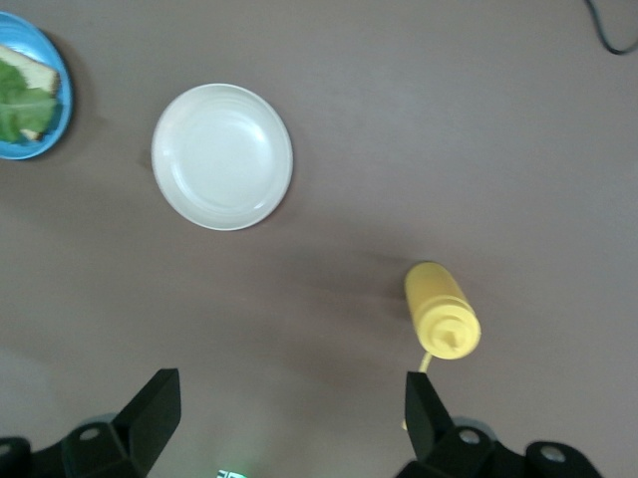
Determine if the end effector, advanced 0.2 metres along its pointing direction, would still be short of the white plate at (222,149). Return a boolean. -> true
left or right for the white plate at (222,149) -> left
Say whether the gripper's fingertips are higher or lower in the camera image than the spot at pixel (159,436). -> higher
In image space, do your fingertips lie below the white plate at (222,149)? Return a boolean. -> true
